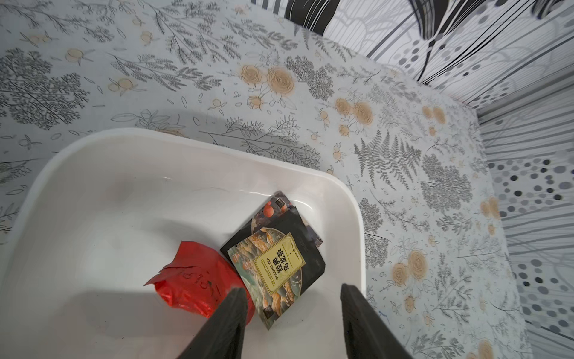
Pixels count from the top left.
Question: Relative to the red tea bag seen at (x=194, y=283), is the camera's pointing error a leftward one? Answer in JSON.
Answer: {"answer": "no"}

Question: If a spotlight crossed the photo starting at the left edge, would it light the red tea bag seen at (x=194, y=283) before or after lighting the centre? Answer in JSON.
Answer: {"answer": "before"}

